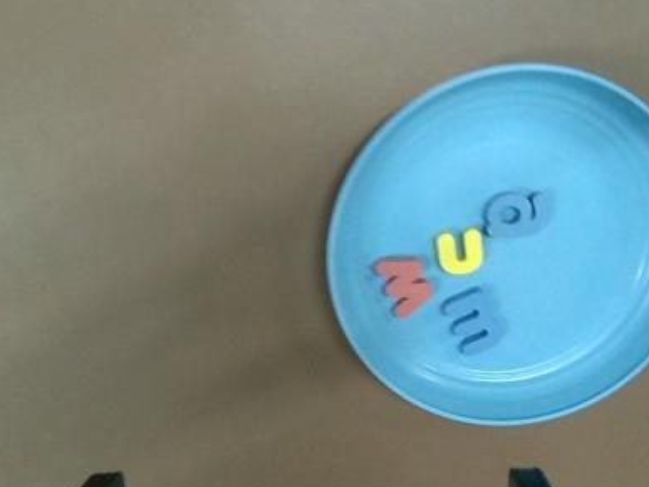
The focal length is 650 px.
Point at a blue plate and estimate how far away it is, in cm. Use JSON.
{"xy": [554, 190], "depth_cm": 34.9}
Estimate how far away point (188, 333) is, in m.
0.373
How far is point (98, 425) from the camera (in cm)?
38.9
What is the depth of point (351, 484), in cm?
40.6
